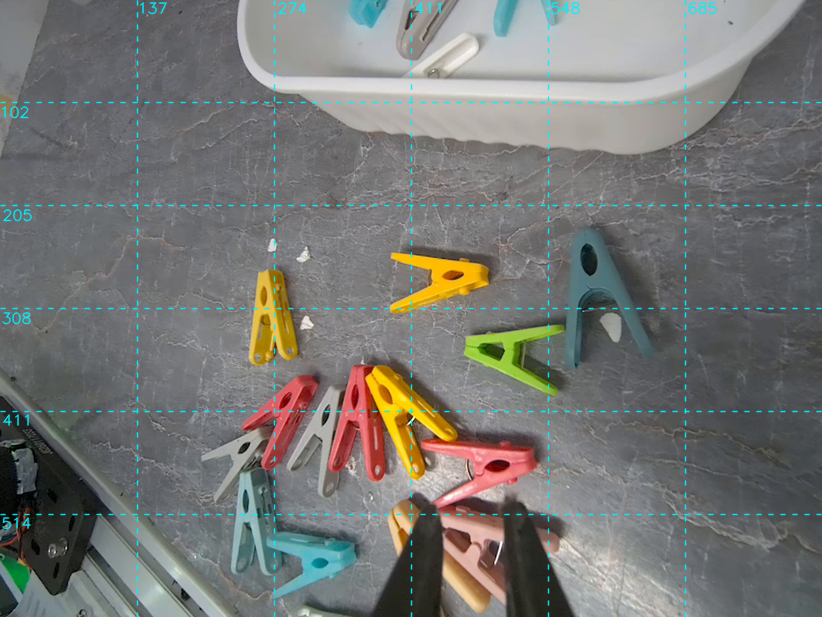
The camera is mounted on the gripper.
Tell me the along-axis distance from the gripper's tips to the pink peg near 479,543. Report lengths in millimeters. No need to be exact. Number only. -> 50
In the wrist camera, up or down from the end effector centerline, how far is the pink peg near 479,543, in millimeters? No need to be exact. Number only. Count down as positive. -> 78
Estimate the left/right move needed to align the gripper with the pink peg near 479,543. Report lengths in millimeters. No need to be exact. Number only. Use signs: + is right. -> 6
